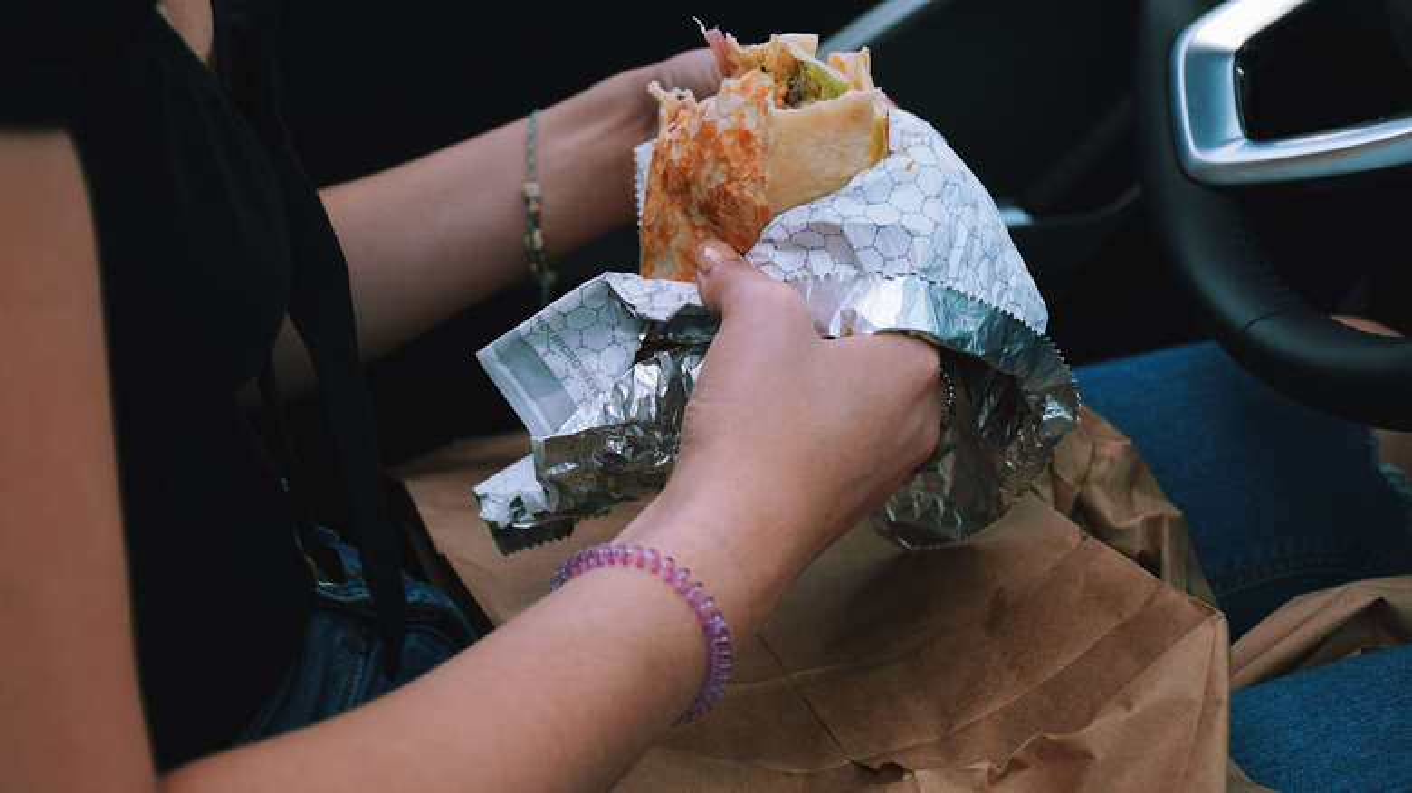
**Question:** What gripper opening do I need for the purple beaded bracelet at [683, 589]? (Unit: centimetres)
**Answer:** 5.6 centimetres

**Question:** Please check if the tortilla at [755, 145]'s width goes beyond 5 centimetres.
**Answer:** yes

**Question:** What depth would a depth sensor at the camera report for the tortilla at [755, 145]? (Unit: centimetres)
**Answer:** 47.6 centimetres

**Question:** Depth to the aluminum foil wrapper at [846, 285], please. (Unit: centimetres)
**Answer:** 46.1 centimetres

